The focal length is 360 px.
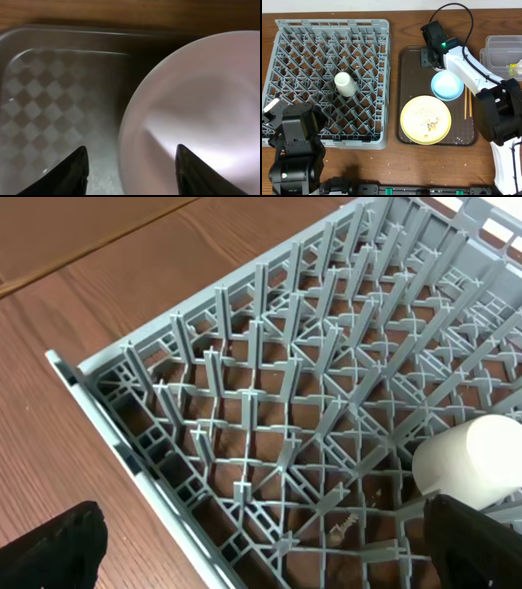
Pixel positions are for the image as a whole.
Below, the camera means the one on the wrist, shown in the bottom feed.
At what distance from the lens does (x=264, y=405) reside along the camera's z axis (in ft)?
1.276

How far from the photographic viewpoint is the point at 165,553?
0.325m

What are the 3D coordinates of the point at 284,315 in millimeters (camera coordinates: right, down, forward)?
(28, -94, 430)

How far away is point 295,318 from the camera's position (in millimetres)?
399

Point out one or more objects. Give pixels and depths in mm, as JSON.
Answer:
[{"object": "grey dish rack", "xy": [88, 398], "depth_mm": 281}, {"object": "small white cup", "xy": [476, 458], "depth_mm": 267}]

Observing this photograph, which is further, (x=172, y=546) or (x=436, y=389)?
(x=436, y=389)

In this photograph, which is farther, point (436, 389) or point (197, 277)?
point (197, 277)

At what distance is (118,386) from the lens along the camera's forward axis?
0.385 meters

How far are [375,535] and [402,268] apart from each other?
343mm

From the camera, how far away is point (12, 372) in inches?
15.88

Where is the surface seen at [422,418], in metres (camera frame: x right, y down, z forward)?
(0.173, 0.028, 0.378)

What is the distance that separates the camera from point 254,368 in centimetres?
40.2

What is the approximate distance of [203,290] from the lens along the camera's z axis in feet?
1.399

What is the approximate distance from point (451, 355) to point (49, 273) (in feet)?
1.731

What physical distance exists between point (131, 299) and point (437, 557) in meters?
0.455

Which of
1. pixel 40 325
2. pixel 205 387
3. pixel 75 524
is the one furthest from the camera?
pixel 40 325

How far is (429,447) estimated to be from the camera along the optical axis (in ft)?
1.046

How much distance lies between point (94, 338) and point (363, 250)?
34.7 cm
